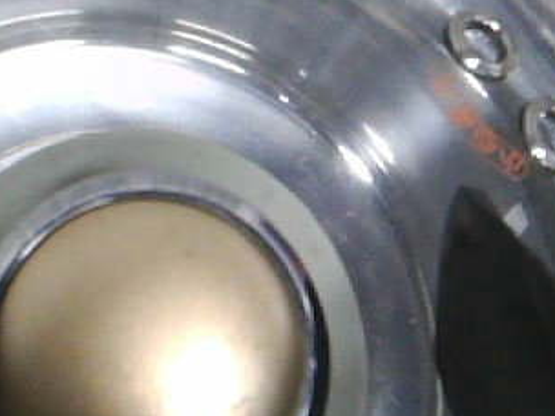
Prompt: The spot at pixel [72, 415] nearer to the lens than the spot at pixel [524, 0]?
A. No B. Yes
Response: B

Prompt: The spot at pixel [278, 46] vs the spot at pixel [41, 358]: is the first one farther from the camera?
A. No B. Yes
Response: B

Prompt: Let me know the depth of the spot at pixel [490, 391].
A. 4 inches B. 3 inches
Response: A

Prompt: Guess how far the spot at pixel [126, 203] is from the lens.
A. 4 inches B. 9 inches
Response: A

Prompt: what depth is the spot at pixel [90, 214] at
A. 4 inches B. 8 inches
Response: A

